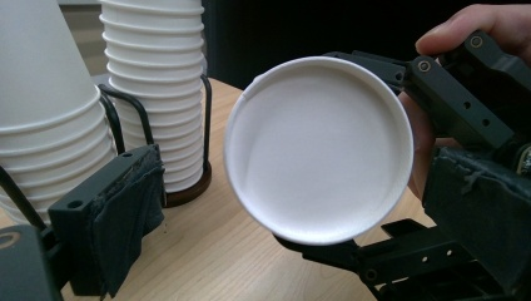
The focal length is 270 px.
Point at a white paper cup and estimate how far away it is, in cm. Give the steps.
Pixel: (319, 141)
Edges: (238, 198), (399, 101)
Size in pixels = sqrt((399 - 238)**2 + (198 - 101)**2) = 188 px
Physical size ~ 6.8 cm
Depth = focal length * physical size / size in pixels = 270 * 6.8 / 188 = 9.8 cm
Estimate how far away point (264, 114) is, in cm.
10.5
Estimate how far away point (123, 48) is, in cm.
22.1
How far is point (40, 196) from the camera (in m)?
0.186
